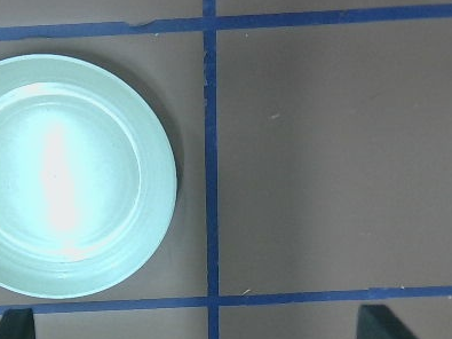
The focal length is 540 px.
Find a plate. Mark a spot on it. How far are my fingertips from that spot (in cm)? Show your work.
Where the fingertips would meet: at (194, 317), depth ≈ 15.9 cm
Plate: at (49, 165), depth ≈ 42.8 cm
Ahead = object depth − fingertip depth = 42.8 − 15.9 = 26.9 cm
Right of the fingertips ≈ -9.7 cm
Down from the fingertips ≈ -5.6 cm
Straight-line distance = √(ahead² + right² + down²) = √(26.9² + (-9.7)² + (-5.6)²) = 29.1 cm
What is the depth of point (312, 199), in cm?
44.4
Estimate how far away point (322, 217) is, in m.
0.45
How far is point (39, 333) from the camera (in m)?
0.48
